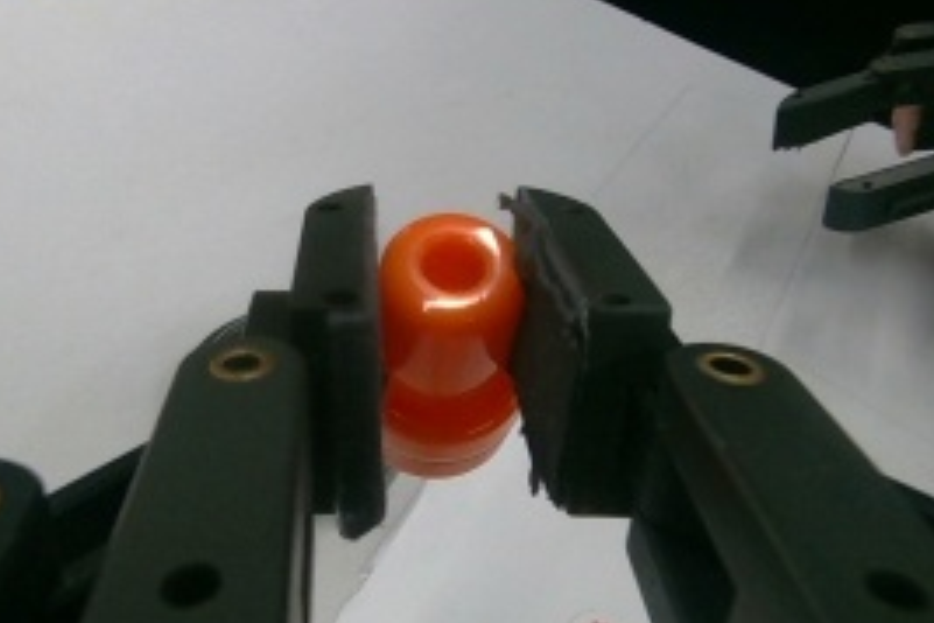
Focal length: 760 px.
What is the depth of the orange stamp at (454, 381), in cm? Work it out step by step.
True size ≈ 3.7 cm
Opposite edges: (448, 214), (458, 473)
Size in pixels = √((458 - 448)² + (473 - 214)²) = 259 px
Distance = focal length · true size / size in pixels = 760 · 3.7 / 259 = 10.9 cm
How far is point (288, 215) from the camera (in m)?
0.299
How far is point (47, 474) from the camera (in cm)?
20.8
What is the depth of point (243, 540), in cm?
5.5
